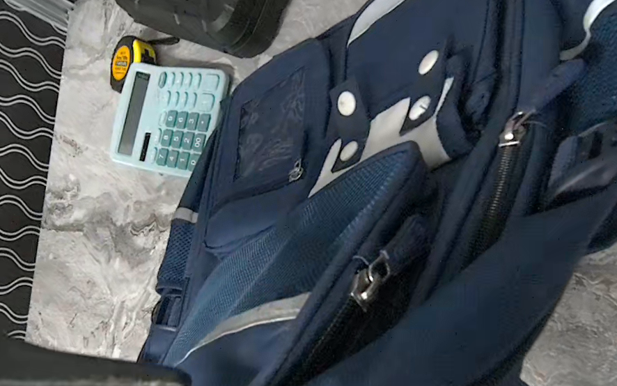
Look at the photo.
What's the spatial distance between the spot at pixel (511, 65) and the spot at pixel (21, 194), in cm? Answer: That's roughly 81.6 centimetres.
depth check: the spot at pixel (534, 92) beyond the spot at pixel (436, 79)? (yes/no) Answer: No
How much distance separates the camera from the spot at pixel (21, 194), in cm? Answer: About 81.2 centimetres from the camera.
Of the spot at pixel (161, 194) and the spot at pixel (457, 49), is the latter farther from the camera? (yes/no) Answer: No
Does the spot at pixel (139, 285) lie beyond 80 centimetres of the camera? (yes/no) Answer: No
